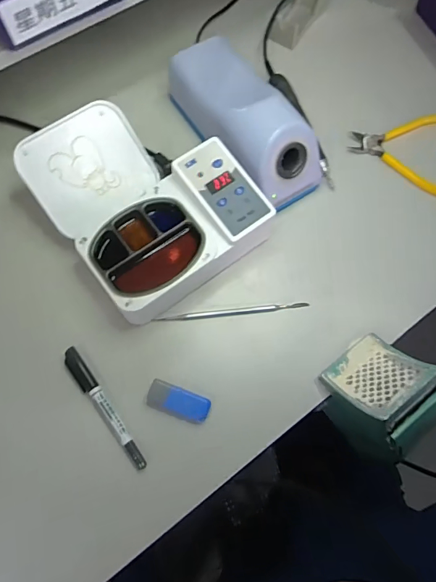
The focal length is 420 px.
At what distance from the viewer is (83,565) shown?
1.441 ft

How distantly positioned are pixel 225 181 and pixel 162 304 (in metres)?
0.147

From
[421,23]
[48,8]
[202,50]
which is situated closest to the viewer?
[48,8]

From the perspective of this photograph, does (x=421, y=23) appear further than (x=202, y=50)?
Yes

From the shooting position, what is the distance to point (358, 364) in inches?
16.95

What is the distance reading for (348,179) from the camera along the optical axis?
0.519 m

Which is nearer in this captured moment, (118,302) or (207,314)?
(118,302)

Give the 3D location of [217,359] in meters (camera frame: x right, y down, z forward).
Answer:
(-0.001, 0.076, 0.468)

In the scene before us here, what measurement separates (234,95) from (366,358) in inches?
12.42

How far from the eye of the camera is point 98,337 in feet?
1.420

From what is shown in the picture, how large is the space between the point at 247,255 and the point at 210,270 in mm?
48

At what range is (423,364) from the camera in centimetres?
38.9

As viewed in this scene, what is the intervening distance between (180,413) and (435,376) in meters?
0.238

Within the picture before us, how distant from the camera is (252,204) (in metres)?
0.436

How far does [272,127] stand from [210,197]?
9.9 centimetres

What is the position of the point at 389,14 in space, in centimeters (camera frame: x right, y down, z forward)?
(25.1, -40.3, 61.0)

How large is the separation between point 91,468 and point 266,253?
1.054ft

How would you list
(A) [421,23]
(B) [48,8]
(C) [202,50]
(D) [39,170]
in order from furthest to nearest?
(A) [421,23] → (C) [202,50] → (D) [39,170] → (B) [48,8]

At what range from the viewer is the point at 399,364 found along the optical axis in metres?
0.406

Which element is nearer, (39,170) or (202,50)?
(39,170)

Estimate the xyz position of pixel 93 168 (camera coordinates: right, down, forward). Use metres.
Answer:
(-0.135, -0.132, 0.453)

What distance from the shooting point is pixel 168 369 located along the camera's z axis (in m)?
0.454

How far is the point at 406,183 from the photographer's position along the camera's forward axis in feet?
1.718
